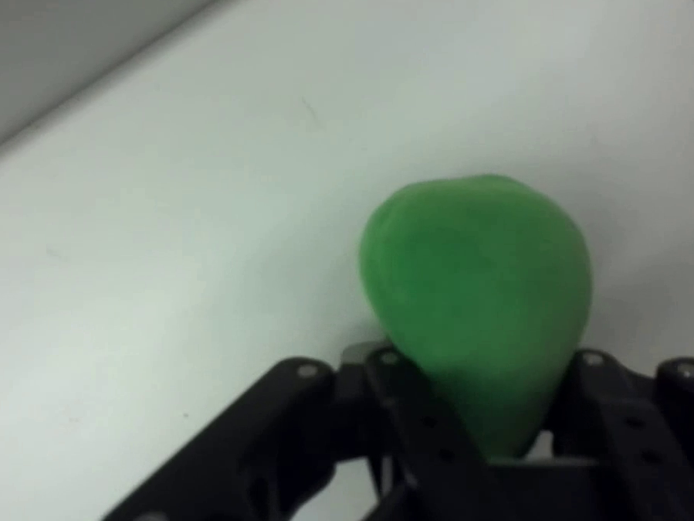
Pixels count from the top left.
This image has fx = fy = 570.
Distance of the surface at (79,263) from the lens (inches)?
7.4 inches or so.
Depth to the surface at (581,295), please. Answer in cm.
The camera is 14.2 centimetres from the surface at (581,295).
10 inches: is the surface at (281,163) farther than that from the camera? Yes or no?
no
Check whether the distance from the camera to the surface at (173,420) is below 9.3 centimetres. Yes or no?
no
